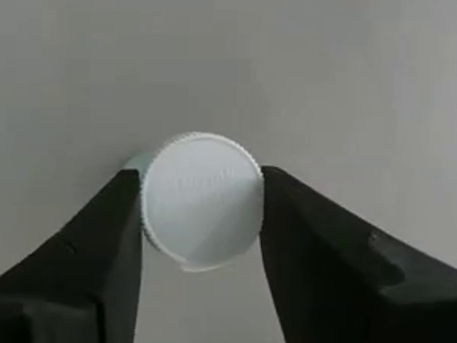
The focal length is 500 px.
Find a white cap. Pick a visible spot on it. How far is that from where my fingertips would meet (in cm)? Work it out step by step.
Where the fingertips would meet: at (210, 194), depth ≈ 10.9 cm
White cap: at (200, 172), depth ≈ 8.9 cm
Ahead = object depth - fingertip depth = 8.9 - 10.9 = -2.0 cm
Right of the fingertips ≈ -0.4 cm
Down from the fingertips ≈ -0.7 cm
Straight-line distance = sqrt(ahead^2 + right^2 + down^2) = sqrt((-2.0)^2 + (-0.4)^2 + (-0.7)^2) = 2.2 cm
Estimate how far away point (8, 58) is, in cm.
14.8
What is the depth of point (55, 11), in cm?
15.2
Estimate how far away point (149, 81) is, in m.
0.155
